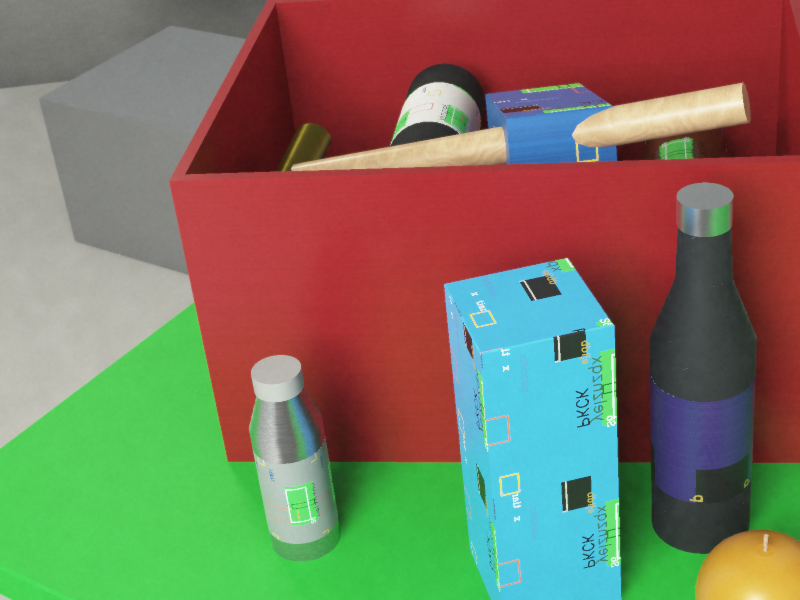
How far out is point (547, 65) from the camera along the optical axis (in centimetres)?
112.6

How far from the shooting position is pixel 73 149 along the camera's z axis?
2650 mm

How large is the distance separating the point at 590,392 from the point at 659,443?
10.9 centimetres

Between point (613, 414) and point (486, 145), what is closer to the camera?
point (613, 414)

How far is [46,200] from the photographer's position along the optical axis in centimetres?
295.9

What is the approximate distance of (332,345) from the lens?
93.7cm

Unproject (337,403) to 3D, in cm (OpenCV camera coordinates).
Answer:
(-4.2, 6.9, 96.2)

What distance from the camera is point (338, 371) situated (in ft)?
3.109

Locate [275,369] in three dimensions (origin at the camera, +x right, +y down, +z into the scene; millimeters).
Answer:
(-74, 41, 857)

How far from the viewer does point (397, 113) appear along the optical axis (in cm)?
116.5

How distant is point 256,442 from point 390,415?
12.4cm

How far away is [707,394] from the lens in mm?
815

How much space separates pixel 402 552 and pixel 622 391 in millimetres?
174

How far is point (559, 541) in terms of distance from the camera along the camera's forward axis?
81.5cm

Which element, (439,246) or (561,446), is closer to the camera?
(561,446)

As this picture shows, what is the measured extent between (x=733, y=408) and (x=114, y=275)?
1.987 m

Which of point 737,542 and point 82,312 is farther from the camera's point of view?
point 82,312
